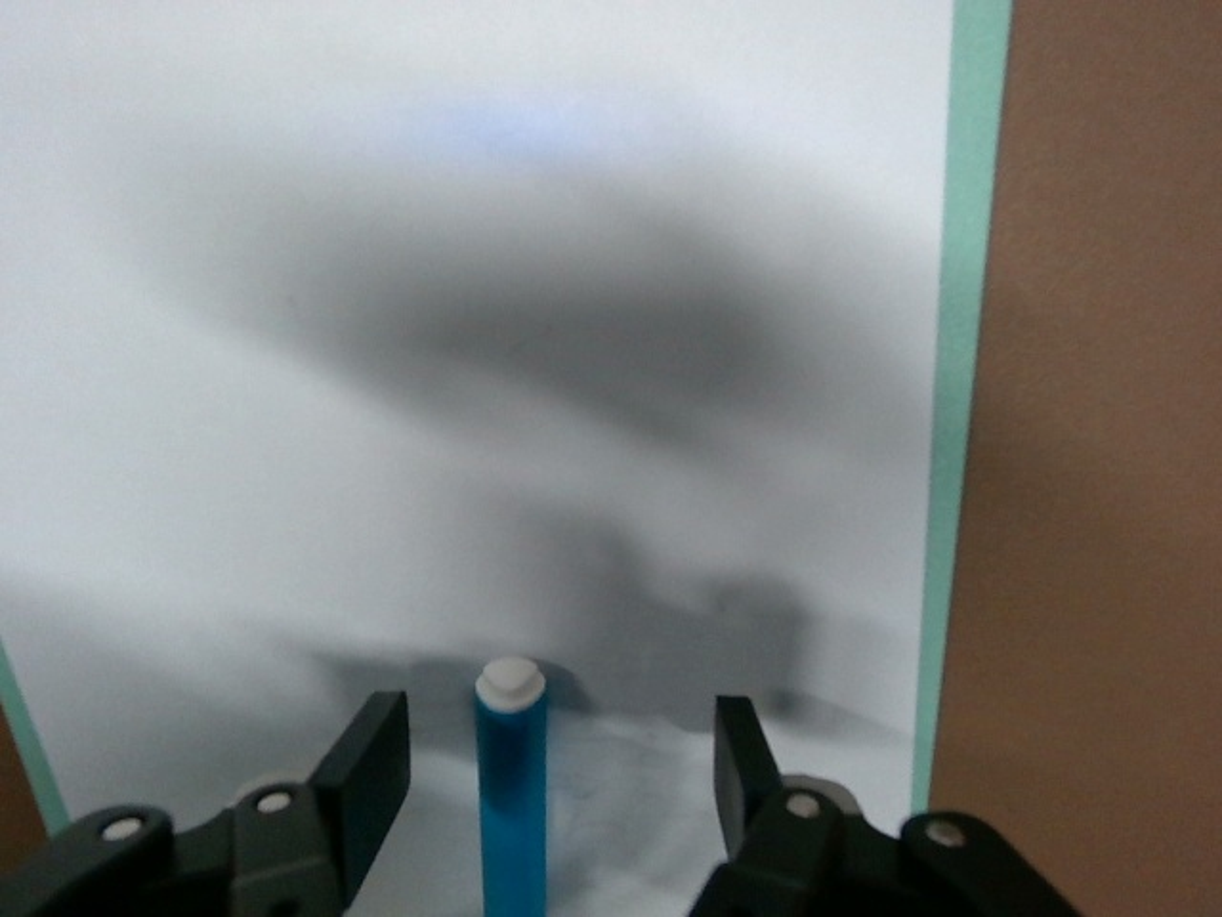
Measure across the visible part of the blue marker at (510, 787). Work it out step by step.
Real size ≈ 1.4 cm
Edge pixels: (480, 787), (545, 787)
Apparent size = 545 - 480 = 65 px
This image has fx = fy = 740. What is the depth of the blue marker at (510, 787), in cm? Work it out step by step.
Distance = focal length · real size / apparent size = 740 · 1.4 / 65 = 15.9 cm
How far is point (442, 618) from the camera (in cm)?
16.5
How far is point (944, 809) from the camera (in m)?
0.180
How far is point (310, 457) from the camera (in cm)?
15.5
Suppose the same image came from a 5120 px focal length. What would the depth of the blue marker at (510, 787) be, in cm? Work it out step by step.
Distance = focal length · real size / apparent size = 5120 · 1.4 / 65 = 110.3 cm
